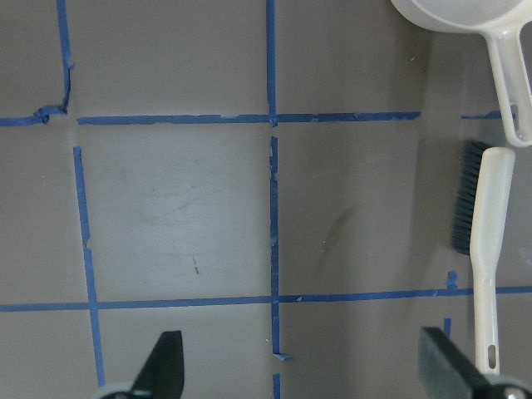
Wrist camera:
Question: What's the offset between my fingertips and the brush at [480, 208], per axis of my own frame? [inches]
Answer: right: 9.2 inches, then up: 0.6 inches, then forward: 11.7 inches

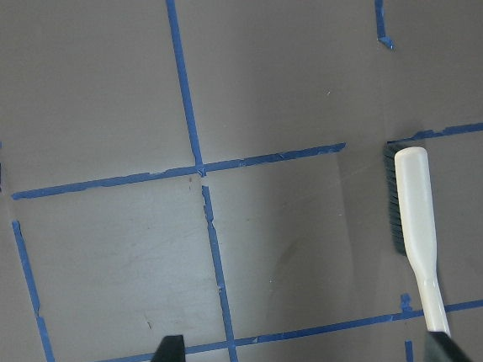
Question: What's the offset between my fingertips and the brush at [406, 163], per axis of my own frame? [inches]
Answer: right: 5.6 inches, then up: 2.8 inches, then forward: 11.9 inches

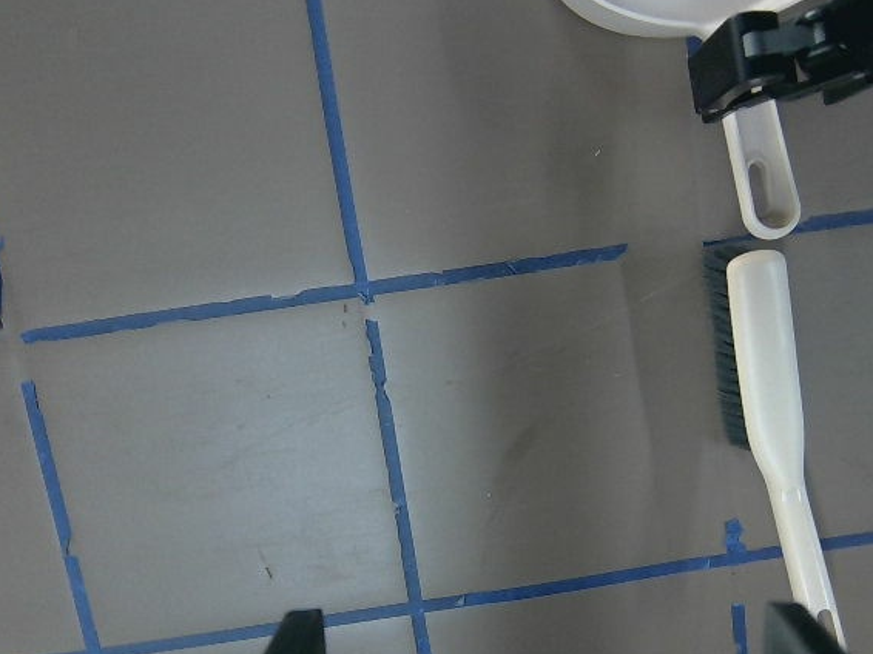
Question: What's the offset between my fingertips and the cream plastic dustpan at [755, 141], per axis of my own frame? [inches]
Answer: right: 5.8 inches, then up: 6.4 inches, then forward: 11.4 inches

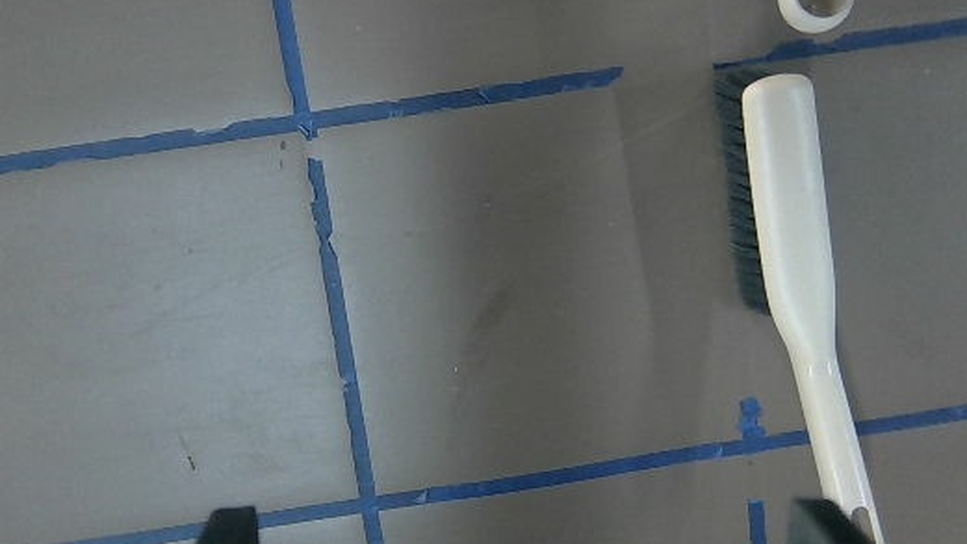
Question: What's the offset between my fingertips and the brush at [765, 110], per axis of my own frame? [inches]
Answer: right: 6.0 inches, then up: 3.1 inches, then forward: 12.1 inches

